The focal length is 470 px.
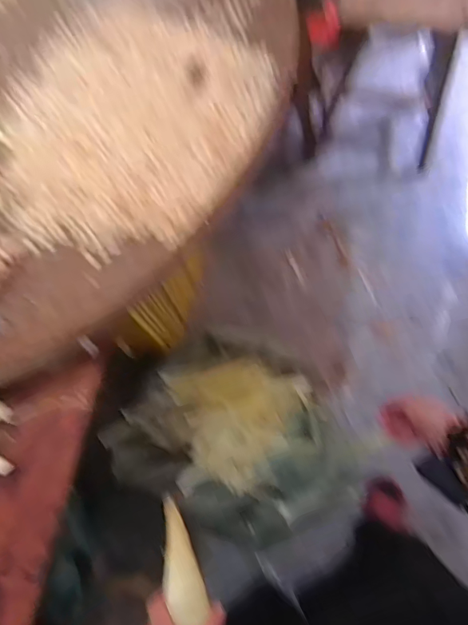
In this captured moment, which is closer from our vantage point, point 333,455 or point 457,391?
point 333,455

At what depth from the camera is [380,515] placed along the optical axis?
1215mm

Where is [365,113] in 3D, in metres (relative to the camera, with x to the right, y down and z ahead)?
(0.443, -0.670, 1.571)

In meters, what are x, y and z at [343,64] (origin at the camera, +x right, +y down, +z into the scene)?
(0.306, -0.695, 1.306)

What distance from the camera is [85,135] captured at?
2.668ft

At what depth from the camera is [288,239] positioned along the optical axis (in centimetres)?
159.0

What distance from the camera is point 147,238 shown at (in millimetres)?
773

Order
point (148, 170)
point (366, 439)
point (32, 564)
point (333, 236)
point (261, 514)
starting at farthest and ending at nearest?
point (333, 236)
point (366, 439)
point (261, 514)
point (148, 170)
point (32, 564)

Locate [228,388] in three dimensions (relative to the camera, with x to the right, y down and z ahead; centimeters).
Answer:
(-1.3, 18.8, 115.0)

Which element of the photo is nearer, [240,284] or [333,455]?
[333,455]

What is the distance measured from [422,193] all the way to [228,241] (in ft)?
2.303

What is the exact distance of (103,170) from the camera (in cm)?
79.5

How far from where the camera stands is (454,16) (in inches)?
42.98

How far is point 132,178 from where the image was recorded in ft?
2.589

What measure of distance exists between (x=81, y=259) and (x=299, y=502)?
2.825ft

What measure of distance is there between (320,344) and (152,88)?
0.845 meters

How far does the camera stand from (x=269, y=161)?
1570mm

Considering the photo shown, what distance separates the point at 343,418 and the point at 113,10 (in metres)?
1.146

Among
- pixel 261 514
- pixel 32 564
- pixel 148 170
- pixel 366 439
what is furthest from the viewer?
pixel 366 439

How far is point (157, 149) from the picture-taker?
2.610 ft

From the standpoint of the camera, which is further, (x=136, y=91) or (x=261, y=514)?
(x=261, y=514)

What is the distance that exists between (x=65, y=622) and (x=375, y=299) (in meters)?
1.148

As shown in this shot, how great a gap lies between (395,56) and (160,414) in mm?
1306
